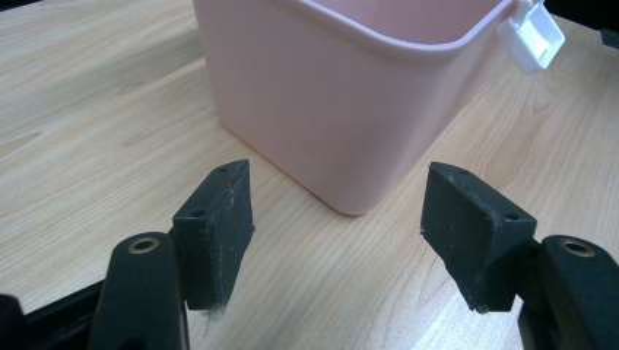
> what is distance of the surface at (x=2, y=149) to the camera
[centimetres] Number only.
22.3
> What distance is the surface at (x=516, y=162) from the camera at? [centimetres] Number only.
25.9
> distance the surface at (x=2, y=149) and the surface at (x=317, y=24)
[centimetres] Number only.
24.5
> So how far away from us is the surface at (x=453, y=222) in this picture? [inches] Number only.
3.5
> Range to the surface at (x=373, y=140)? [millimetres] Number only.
153
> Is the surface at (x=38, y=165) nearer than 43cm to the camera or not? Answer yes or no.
Yes
